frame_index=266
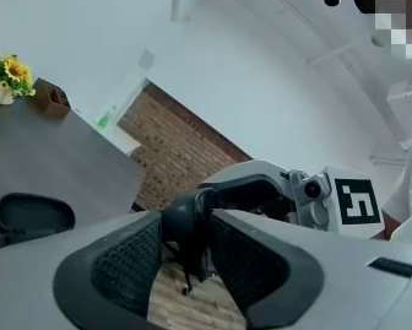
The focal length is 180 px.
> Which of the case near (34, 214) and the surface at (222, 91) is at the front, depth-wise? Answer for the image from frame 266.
the case near (34, 214)
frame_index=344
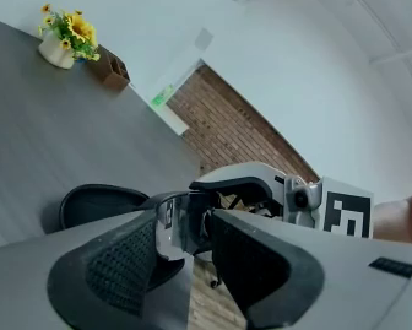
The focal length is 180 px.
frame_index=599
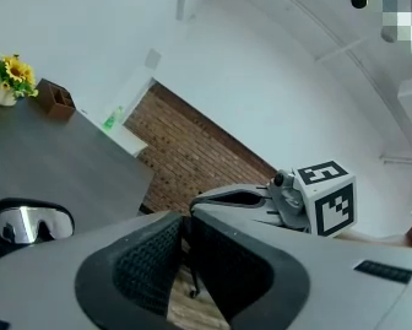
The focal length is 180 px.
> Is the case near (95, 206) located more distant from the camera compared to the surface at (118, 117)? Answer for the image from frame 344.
no
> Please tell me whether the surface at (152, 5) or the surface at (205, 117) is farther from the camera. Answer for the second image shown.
the surface at (205, 117)
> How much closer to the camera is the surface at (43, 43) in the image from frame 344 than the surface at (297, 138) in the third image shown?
1.907 m
